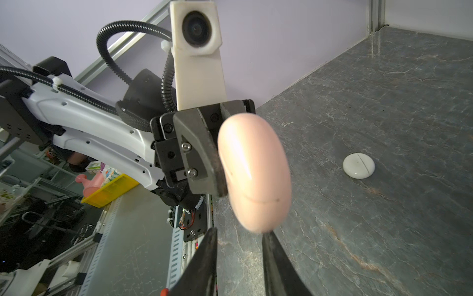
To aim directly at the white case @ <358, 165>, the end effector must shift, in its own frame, down.
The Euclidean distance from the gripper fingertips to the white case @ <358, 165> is 0.315 m.
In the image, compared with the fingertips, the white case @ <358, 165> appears higher.
